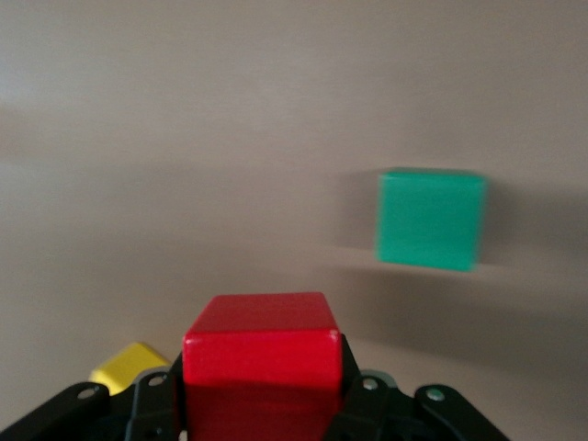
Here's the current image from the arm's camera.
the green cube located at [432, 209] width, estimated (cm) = 4.9
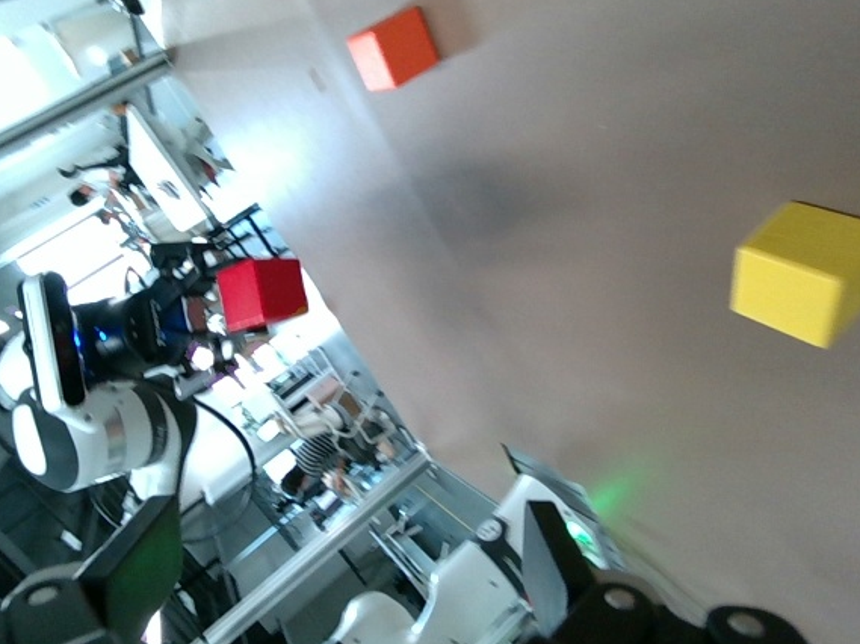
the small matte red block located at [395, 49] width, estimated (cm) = 6.4
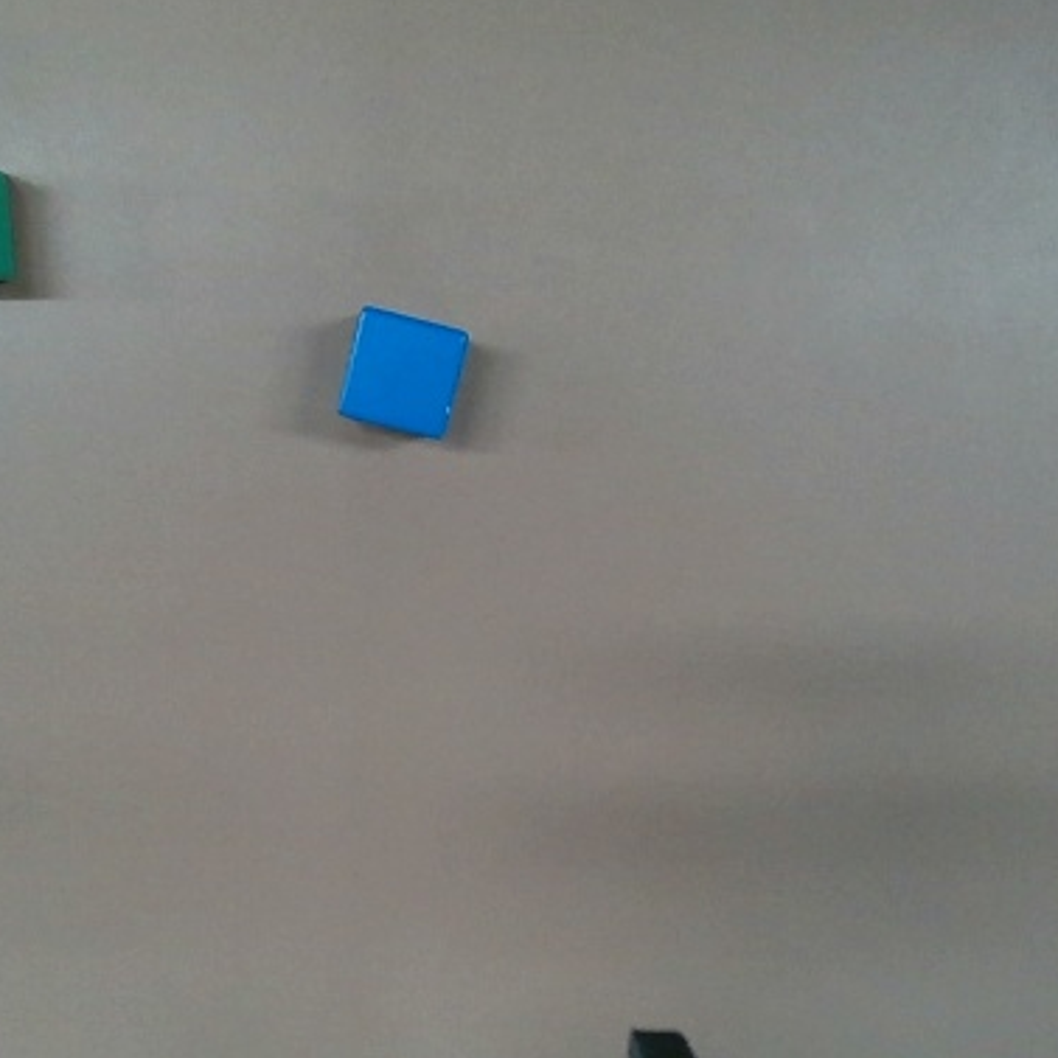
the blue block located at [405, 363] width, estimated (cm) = 5.0
